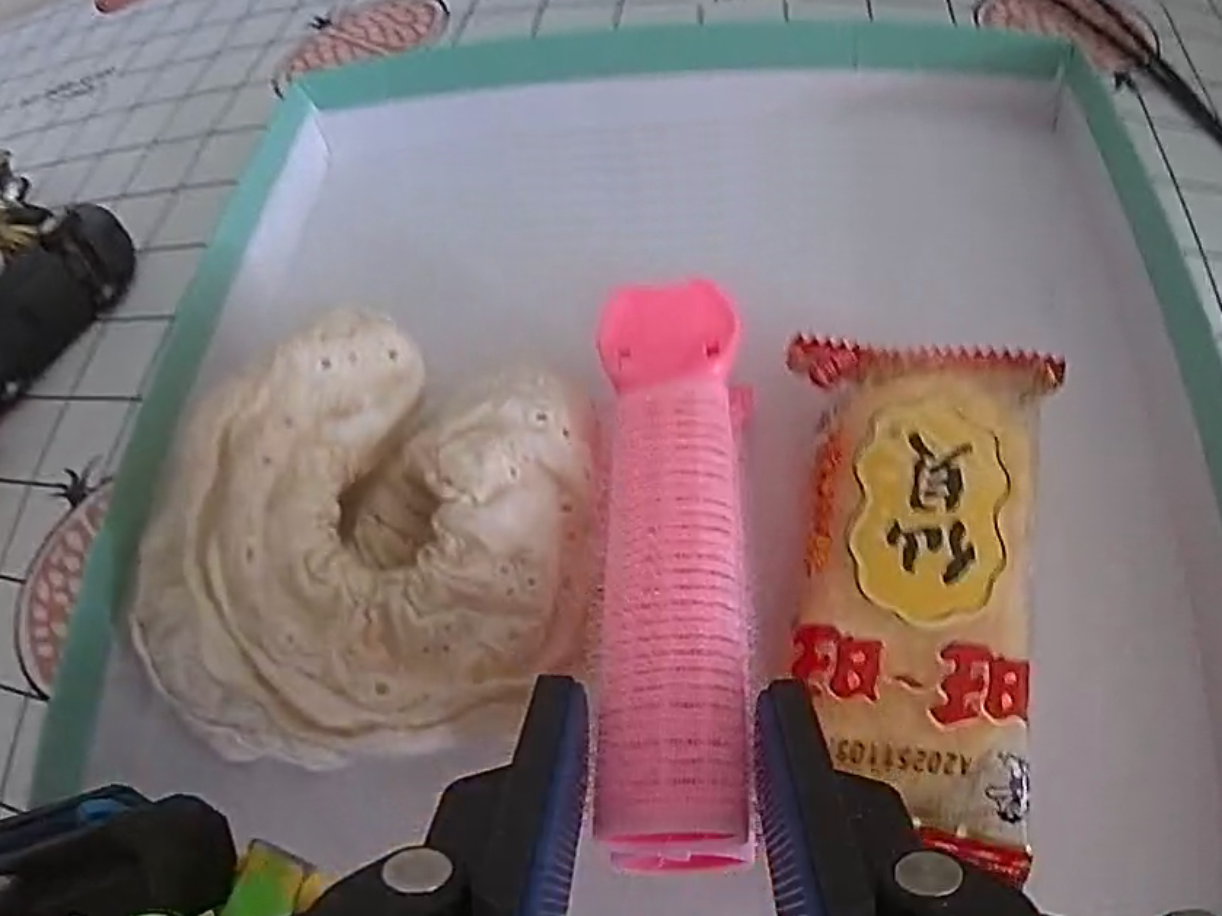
Work out the camera-relative left/right, up/down and forward/back move that takes the pink comb at (x=672, y=712) to the spot where the black toy car at (x=73, y=273) is. (in centimetres) Roughly is fine. Count right and up and forward as positive.
(-18, 9, 10)
Must the rice cracker packet go left or right to be in the horizontal centre of the picture?
left
The pink comb wider than 1 cm? Write 1 for yes and 0 for no.
1
If the robot picked up the black toy car and carried it over to the rice cracker packet, would it move up or down in the image?
down
Would a robot that picked up the rice cracker packet and carried it to the black toy car need to move it farther from the camera or closer to the camera?
farther
